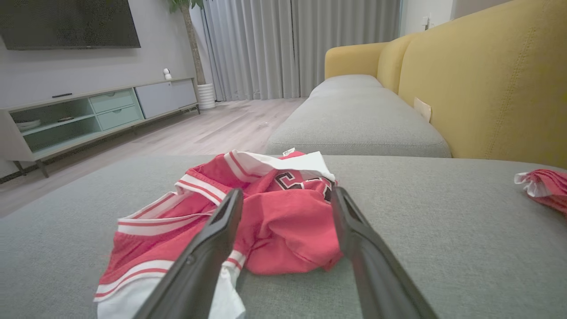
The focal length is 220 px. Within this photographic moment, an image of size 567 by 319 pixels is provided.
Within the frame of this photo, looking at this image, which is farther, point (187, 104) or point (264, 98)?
point (264, 98)

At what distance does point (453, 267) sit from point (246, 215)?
0.20 meters

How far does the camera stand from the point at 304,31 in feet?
10.94

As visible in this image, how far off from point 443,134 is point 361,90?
729 mm

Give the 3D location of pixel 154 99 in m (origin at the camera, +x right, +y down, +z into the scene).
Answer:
(-1.417, -0.853, 2.370)

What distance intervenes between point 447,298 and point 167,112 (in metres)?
2.95

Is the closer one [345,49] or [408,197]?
[408,197]

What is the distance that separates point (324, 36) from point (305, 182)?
12.433 feet

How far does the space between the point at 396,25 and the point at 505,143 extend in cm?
346.4

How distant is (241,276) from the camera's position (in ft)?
0.70

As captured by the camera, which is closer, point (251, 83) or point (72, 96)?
point (72, 96)

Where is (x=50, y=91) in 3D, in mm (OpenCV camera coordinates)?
(-2008, -734, 1773)

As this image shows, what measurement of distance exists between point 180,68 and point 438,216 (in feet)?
12.67

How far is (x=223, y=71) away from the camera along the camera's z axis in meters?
3.93

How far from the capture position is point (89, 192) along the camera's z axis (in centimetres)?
41.0

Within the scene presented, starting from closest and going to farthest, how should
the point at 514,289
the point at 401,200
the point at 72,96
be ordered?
1. the point at 514,289
2. the point at 401,200
3. the point at 72,96

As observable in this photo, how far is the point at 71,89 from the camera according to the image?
192.4 centimetres

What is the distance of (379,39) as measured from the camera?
314.6cm

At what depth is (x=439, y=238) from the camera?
0.23m

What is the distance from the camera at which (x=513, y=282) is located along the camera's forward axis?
0.582ft

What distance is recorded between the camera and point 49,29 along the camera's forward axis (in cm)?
163.3

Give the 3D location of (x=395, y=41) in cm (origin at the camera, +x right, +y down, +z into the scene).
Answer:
(87.4, -105.6, 167.0)

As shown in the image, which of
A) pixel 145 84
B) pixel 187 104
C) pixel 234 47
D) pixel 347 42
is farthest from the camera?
pixel 234 47
